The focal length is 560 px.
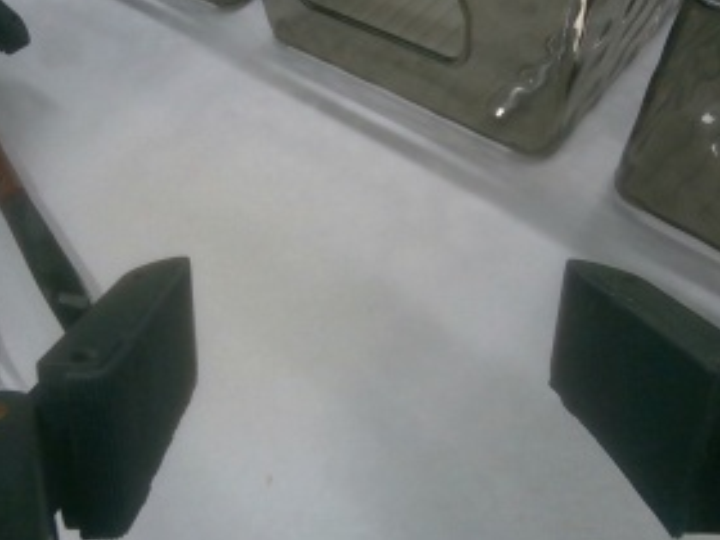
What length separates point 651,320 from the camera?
0.08 m

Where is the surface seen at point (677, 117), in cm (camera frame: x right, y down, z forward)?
(8.7, -4.2, 15.7)

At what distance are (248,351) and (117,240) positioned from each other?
7.9 centimetres

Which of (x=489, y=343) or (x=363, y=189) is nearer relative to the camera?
(x=489, y=343)

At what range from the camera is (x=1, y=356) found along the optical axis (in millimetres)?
202

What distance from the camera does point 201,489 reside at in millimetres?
169

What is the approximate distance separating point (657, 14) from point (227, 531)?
0.24 metres

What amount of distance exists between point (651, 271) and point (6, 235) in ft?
0.82

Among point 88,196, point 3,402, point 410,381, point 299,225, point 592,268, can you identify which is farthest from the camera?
point 88,196

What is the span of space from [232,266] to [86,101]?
136 mm

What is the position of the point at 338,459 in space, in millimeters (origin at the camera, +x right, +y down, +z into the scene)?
(-7, 57, 169)

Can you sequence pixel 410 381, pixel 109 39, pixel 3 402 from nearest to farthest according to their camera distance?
pixel 3 402
pixel 410 381
pixel 109 39

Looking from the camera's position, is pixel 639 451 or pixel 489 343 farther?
pixel 489 343

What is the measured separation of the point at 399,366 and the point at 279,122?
12.3 centimetres

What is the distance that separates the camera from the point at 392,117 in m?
0.23

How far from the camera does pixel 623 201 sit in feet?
0.65

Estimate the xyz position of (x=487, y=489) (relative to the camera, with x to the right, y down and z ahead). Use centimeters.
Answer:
(3.5, 6.1, 16.0)

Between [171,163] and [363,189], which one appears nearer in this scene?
[363,189]

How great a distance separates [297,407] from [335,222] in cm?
7.1

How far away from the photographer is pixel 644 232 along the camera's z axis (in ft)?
0.63

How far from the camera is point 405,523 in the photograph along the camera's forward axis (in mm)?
158

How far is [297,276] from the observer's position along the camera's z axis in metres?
0.20

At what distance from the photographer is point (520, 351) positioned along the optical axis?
177 millimetres
